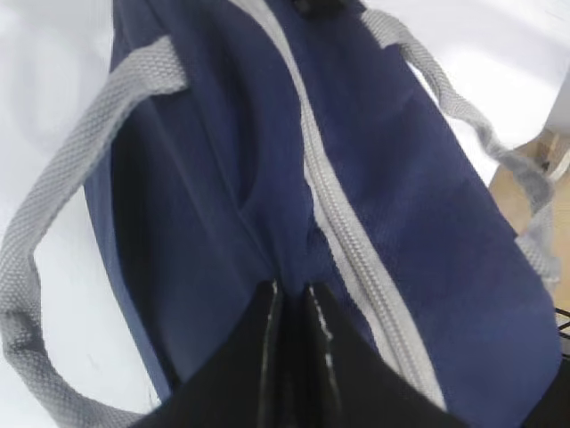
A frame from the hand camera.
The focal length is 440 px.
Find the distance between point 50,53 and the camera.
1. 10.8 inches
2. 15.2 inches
2
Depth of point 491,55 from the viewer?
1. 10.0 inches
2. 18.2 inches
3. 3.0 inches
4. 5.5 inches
2
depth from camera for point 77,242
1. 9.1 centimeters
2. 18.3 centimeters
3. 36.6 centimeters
3
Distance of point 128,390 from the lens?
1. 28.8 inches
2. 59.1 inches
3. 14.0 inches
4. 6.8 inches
3
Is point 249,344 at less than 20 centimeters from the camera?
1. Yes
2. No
1
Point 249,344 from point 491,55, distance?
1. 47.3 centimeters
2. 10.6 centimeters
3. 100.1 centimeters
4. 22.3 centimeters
1
